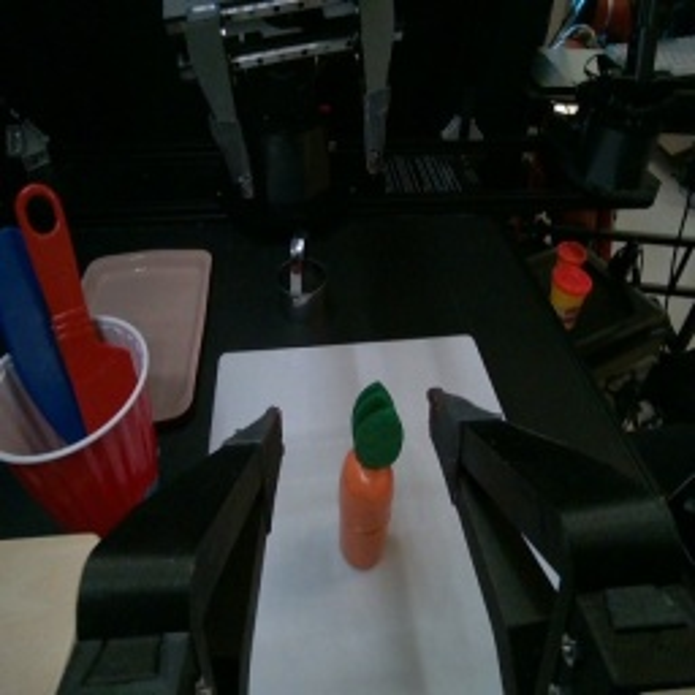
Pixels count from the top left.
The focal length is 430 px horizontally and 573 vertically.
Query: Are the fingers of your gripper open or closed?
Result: Your gripper is open.
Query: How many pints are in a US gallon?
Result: Eight pints
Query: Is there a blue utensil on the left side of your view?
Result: Yes, there is.
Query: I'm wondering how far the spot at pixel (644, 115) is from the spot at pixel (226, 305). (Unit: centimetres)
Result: 61.9
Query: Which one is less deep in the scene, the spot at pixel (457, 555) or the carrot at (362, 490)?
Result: carrot at (362, 490)
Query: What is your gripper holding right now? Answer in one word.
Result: Nothing
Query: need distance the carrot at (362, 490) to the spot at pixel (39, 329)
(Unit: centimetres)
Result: 22.1
